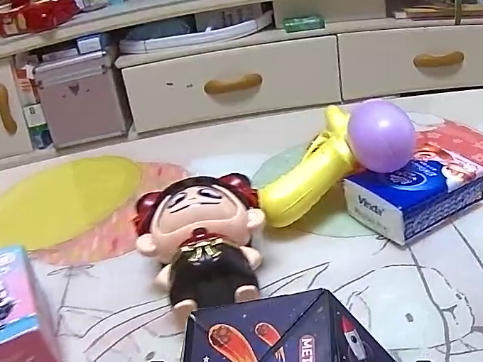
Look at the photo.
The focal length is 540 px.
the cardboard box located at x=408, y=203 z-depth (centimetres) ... 27.0
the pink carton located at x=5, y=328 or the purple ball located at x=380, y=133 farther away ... purple ball
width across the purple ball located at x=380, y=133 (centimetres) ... 3.7
